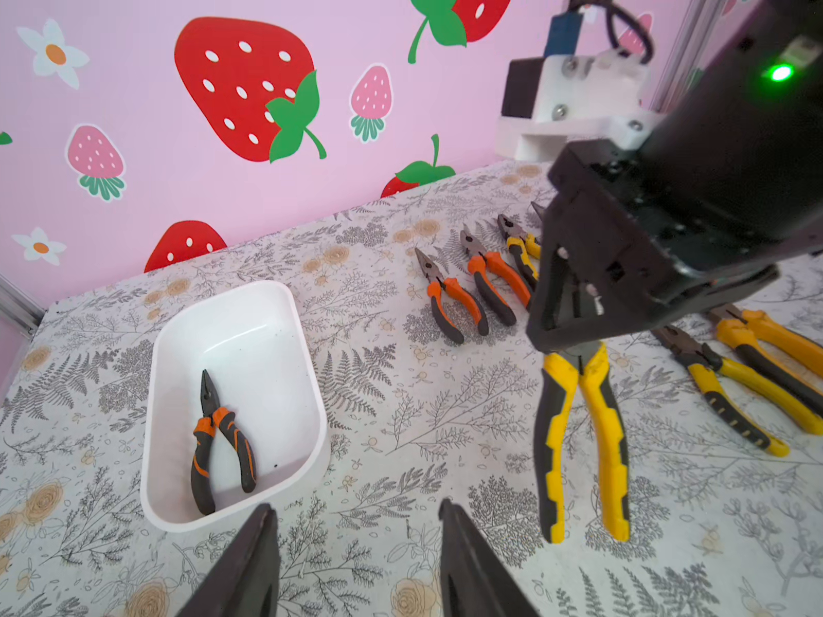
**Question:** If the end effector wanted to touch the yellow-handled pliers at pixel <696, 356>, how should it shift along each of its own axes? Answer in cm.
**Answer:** right by 29.6 centimetres / down by 7.9 centimetres / forward by 20.0 centimetres

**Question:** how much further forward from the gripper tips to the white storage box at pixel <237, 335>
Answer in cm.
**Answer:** approx. 32.3 centimetres

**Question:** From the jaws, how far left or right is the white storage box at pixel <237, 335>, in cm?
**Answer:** left by 16.6 centimetres

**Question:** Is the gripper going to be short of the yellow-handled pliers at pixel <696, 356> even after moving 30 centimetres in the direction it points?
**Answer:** no

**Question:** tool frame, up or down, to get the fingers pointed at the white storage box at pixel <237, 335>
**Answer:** down

